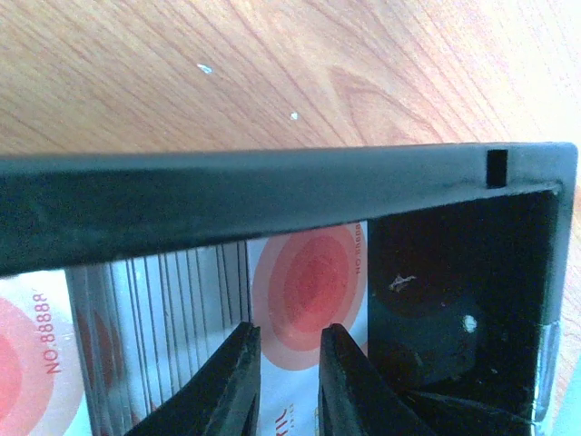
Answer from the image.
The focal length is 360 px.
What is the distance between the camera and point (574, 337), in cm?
30.5 centimetres
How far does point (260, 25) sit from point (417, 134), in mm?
88 millimetres
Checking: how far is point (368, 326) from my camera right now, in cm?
15.8 centimetres
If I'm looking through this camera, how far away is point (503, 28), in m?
0.191 metres
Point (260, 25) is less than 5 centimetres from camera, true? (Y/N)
N
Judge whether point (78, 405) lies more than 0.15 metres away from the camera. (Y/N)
N
